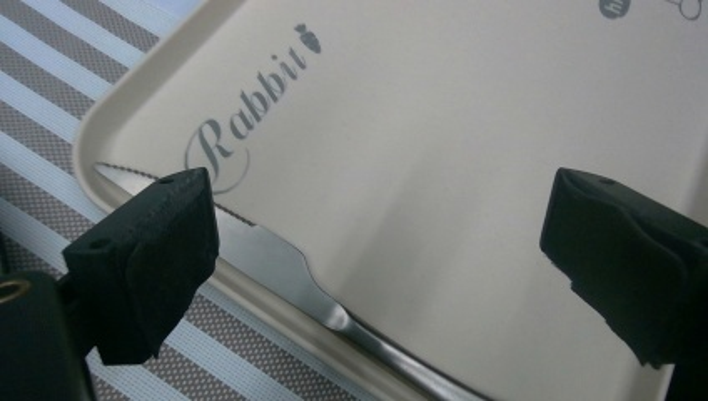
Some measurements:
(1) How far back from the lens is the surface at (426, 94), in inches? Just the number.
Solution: 7.5
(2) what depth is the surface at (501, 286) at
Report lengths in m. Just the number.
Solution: 0.166
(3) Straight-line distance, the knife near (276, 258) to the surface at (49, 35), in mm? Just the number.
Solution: 161
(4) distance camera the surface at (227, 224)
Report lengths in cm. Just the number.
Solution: 16.1
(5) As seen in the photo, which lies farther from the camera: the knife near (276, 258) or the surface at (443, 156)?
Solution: surface at (443, 156)
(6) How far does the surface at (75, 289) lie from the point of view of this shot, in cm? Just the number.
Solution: 6.0
